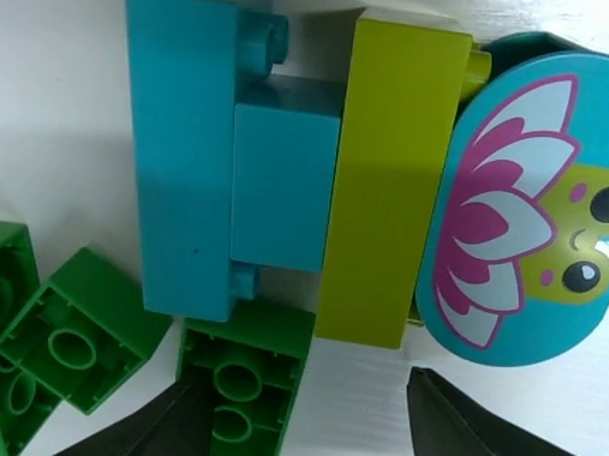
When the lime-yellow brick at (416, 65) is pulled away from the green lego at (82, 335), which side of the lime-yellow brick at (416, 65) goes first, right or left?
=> Right.
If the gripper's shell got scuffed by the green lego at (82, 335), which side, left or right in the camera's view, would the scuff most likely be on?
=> Left.
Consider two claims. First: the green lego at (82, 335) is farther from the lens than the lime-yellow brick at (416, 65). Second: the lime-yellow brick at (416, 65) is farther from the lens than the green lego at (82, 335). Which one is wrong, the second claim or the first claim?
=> The second claim.
